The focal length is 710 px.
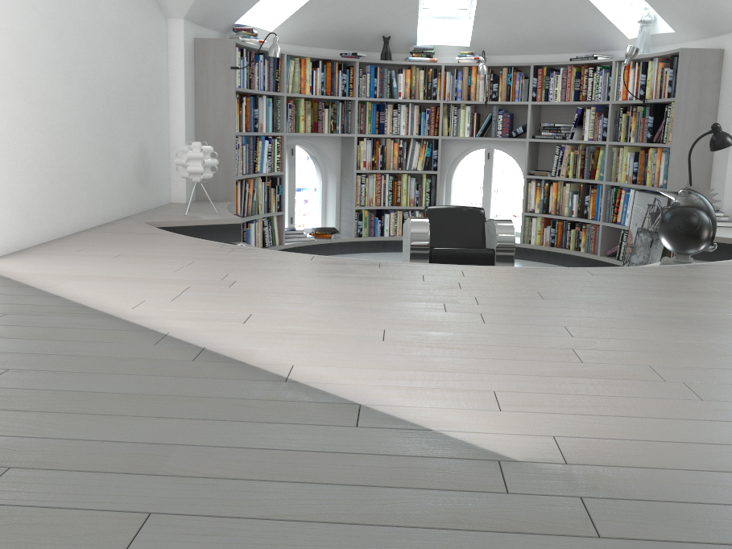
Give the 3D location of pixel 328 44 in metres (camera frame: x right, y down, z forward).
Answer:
(-0.39, -2.42, 7.42)

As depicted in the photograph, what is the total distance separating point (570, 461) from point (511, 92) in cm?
646

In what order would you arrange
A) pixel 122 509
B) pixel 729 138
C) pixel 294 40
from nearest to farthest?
pixel 122 509, pixel 729 138, pixel 294 40

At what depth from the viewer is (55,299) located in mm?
2652

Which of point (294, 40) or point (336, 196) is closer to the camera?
point (294, 40)

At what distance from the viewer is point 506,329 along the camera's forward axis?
94.8 inches

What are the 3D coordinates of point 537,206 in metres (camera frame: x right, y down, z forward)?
(1.79, -0.71, 7.44)

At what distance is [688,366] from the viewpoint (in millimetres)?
2077

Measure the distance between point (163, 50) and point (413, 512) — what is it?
5.08 m

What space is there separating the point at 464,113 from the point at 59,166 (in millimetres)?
4727

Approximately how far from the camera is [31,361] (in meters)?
1.98

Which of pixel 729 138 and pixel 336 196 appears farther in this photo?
pixel 336 196

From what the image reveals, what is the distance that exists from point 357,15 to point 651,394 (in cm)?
604

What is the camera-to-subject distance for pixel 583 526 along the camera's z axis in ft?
4.04

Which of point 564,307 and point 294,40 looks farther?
point 294,40

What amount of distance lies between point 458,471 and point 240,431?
1.58 feet

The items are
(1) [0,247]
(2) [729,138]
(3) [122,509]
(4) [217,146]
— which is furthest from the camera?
(4) [217,146]

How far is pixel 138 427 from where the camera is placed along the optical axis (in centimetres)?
157

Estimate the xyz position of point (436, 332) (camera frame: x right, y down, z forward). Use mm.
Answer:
(229, 190, 2348)

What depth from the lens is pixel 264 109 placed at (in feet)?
21.8

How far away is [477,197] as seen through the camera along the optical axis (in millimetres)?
31800

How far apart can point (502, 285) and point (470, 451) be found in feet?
5.46

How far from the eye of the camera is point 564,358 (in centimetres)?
212
